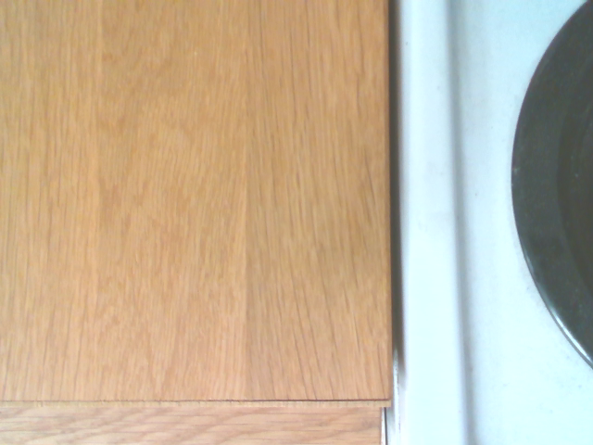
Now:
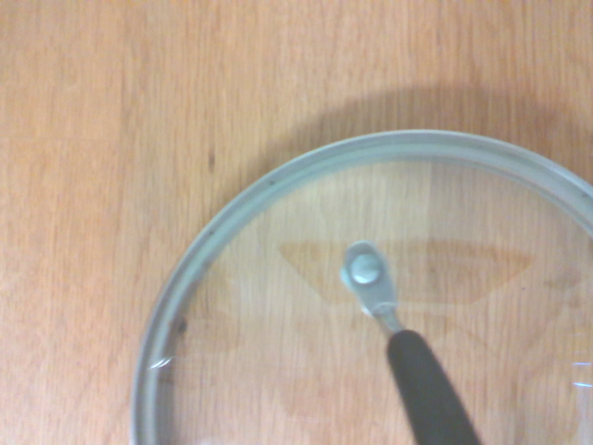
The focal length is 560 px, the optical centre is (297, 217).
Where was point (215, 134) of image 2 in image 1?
out of view
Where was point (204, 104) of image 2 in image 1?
out of view
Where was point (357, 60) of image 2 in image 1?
out of view
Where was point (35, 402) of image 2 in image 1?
out of view
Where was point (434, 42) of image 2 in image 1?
out of view
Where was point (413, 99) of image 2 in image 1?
out of view
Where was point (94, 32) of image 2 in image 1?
out of view
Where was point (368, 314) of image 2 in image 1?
out of view
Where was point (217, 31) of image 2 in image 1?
out of view
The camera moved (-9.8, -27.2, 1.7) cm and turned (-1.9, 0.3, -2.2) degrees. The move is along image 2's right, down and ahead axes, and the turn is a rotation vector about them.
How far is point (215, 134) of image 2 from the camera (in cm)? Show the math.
Match in image 1: out of view, so can't triangulate
Estimated depth ≈ 18.1 cm
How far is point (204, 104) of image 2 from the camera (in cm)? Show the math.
Match in image 1: out of view, so can't triangulate
Estimated depth ≈ 18.0 cm
